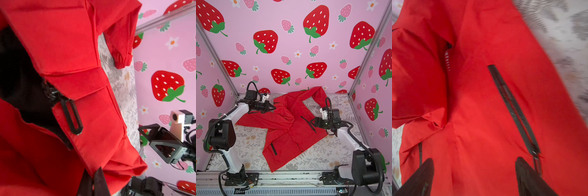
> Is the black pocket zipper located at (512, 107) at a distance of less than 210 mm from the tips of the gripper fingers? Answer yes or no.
yes
